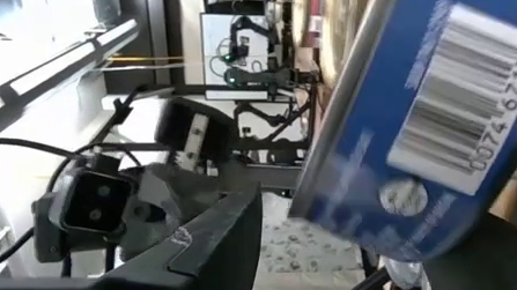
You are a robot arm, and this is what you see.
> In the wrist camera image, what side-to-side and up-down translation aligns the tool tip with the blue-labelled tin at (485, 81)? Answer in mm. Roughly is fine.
right 20mm and up 42mm
